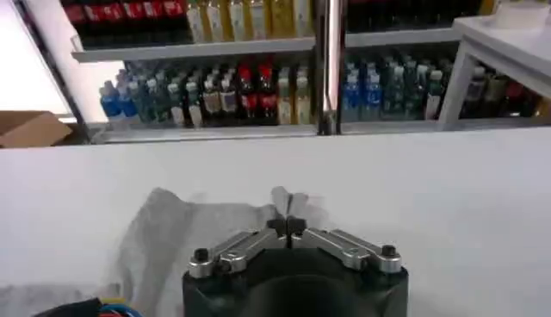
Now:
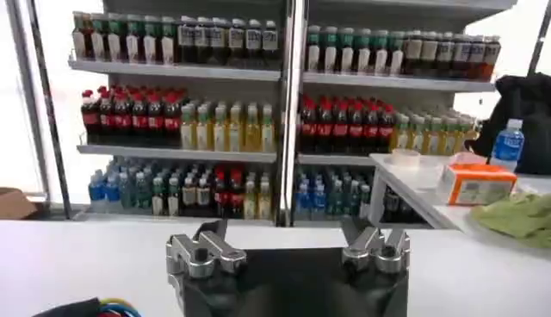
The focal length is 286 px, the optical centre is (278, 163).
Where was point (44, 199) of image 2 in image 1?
[75, 119]
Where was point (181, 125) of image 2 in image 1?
[186, 9]
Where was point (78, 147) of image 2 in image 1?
[74, 55]
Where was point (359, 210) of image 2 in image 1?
[426, 105]
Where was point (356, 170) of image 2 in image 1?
[422, 53]
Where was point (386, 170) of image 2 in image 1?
[490, 37]
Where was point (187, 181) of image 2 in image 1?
[207, 85]
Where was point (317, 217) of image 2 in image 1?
[370, 117]
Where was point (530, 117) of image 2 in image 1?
out of view
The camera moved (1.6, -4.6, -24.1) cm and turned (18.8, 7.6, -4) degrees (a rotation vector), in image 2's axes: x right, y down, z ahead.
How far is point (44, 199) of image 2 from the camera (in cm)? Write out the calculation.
Same point in image 1: (75, 119)
Lens distortion: small
Corrected for the turn = (75, 119) rotated by (-18.8, -7.6, 4) degrees = (14, 197)
Parallax in x = 14 - 44 = -30 px
Pixels from centre = 14 - 278 = -264 px
Depth = (focal length * move right - pixels from centre * move ahead) / parallax = (286 * 1.6 - (-264) * (-24.1)) / (-30) = (457.6 - 6362.4) / (-30) = -5904.8 / (-30) = 196.8 cm
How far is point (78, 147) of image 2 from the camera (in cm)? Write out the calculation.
Same point in image 1: (74, 55)
Lens distortion: small
Corrected for the turn = (74, 55) rotated by (-18.8, -7.6, 4) degrees = (35, 132)
Parallax in x = 35 - 78 = -43 px
Pixels from centre = 35 - 278 = -243 px
Depth = (focal length * move right - pixels from centre * move ahead) / parallax = (286 * 1.6 - (-243) * (-24.1)) / (-43) = (457.6 - 5856.3) / (-43) = -5398.7 / (-43) = 125.6 cm
